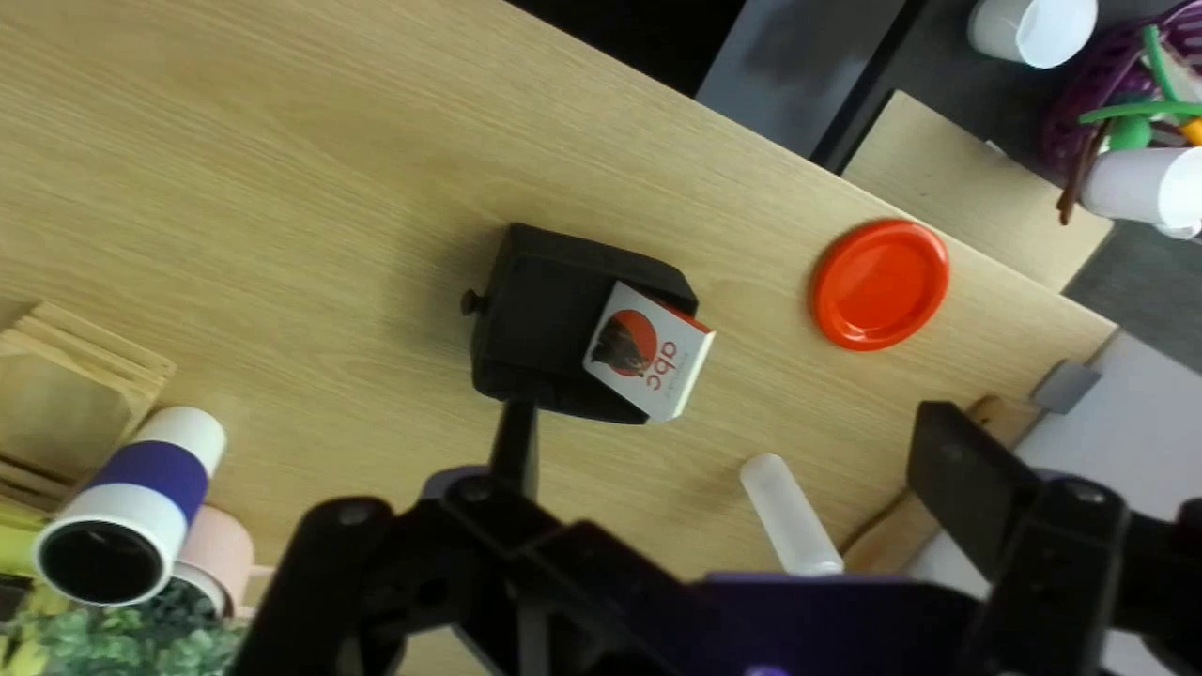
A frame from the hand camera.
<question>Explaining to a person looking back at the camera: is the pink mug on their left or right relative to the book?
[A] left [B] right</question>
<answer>B</answer>
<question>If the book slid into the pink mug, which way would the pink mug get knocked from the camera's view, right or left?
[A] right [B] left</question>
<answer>B</answer>
